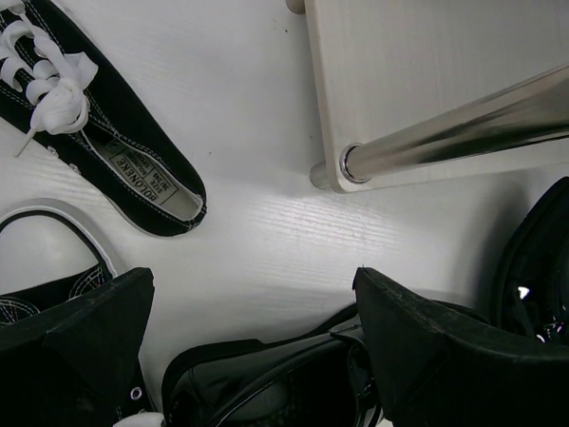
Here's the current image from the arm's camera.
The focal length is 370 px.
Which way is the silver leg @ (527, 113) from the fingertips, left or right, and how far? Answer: Roughly 10.9 centimeters to the right.
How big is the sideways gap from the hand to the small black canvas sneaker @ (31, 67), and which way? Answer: Approximately 13.3 centimeters to the left.
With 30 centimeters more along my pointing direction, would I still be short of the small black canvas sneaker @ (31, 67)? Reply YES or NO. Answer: NO
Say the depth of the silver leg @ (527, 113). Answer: Around 14.5 centimeters.
